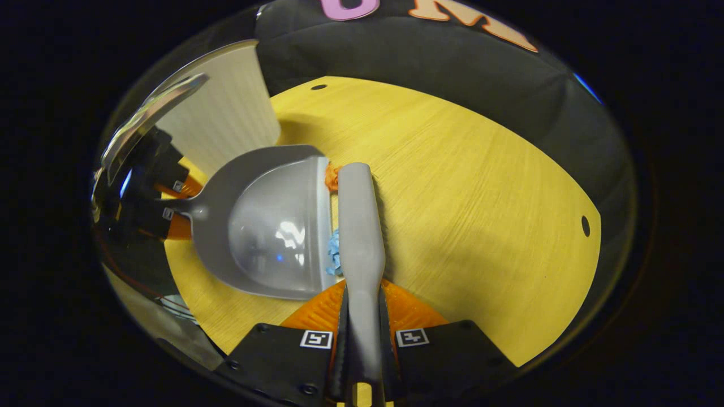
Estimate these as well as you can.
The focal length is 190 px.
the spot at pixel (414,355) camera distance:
2 inches.
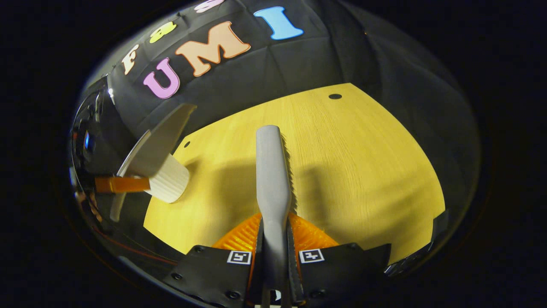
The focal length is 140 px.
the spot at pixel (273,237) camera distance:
4 inches.
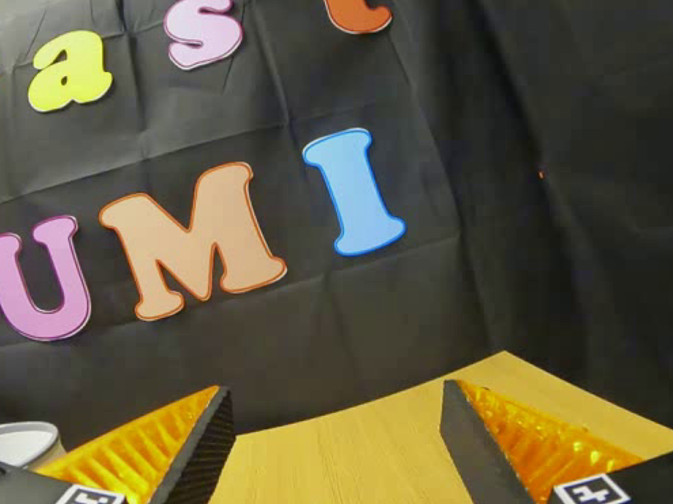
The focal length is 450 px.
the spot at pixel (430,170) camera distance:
40 inches.
